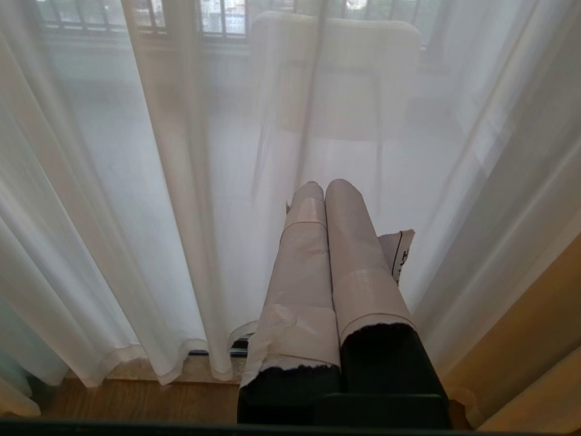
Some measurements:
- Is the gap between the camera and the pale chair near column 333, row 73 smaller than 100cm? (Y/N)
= Y.
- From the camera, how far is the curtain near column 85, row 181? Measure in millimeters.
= 694
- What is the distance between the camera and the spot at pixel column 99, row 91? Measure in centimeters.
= 58
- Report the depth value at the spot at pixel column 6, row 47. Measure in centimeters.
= 52
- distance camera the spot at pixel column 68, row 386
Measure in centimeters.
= 109
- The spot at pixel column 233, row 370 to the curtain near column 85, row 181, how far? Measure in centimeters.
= 66
